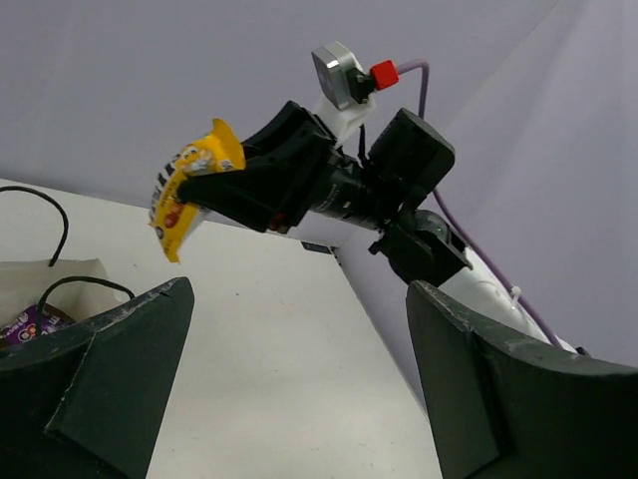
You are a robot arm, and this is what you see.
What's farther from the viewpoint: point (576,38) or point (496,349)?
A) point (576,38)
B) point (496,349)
A)
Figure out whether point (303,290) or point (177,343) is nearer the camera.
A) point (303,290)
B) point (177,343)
B)
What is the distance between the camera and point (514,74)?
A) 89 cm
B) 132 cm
A)
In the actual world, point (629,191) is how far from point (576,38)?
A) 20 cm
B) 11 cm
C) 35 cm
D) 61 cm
C)
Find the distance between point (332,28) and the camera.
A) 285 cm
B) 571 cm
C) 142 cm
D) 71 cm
D)
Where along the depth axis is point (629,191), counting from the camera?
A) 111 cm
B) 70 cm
B)
